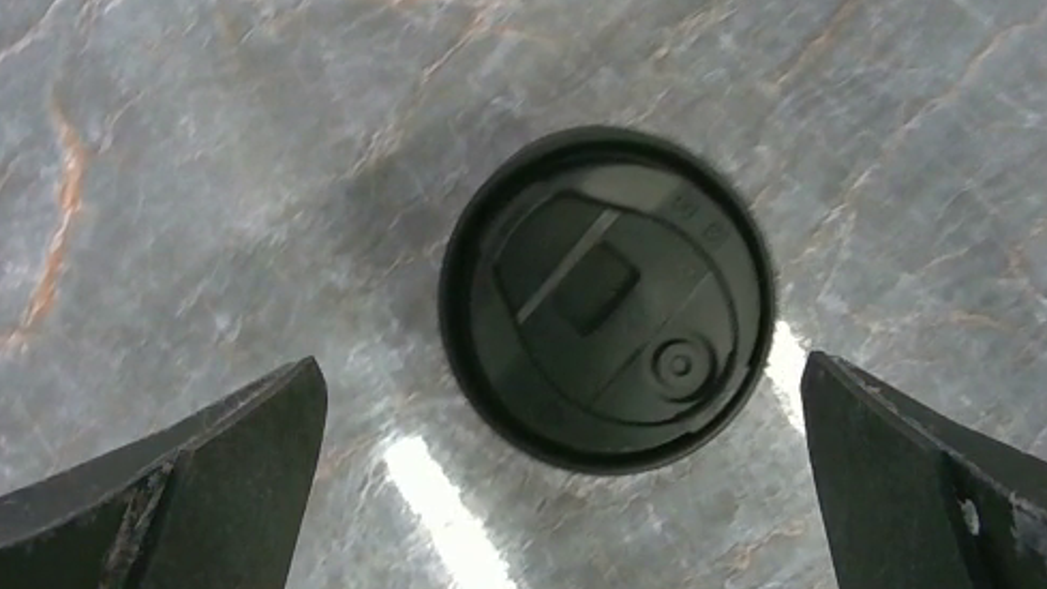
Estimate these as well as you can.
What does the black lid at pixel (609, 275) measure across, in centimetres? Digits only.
8.4
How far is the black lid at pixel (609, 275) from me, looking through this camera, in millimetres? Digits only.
203
